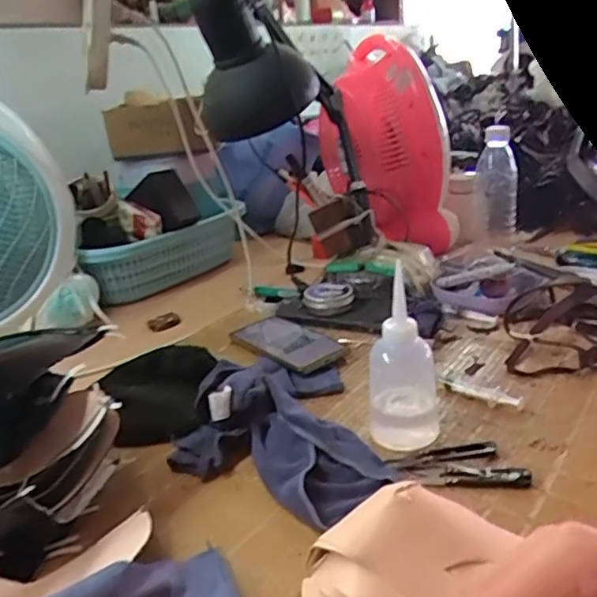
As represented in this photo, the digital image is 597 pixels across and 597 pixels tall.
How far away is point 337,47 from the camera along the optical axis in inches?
75.53

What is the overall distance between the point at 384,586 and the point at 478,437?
10.97 inches

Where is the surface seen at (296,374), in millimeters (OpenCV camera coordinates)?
(-2, 88, 703)

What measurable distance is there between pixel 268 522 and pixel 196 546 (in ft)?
0.20

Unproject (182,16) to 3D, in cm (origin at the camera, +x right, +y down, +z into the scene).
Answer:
(-30.5, -74.2, 160.9)

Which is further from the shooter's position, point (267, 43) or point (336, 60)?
point (336, 60)

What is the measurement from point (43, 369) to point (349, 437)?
0.27 meters

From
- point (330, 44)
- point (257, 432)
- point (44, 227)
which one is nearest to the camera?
point (257, 432)

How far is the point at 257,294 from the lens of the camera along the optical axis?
0.96 meters

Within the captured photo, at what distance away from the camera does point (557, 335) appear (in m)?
0.77

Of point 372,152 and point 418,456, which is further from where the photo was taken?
point 372,152

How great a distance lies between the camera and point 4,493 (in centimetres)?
44.8

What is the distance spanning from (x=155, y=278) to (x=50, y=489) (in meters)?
0.59

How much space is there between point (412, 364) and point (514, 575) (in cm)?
33.4

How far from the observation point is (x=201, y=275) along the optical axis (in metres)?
1.09

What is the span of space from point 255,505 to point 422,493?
0.21 m

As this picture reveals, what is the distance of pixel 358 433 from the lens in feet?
1.94

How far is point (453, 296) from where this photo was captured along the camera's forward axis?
84.3 cm

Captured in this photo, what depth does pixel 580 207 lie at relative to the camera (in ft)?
3.78

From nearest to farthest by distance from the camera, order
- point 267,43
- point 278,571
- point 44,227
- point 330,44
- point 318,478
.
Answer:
point 278,571 < point 318,478 < point 267,43 < point 44,227 < point 330,44

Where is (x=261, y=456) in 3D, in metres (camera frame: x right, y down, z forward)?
(-0.033, 0.141, 0.545)

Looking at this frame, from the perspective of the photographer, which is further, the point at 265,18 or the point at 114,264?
the point at 114,264

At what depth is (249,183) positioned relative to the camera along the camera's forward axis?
1292 millimetres
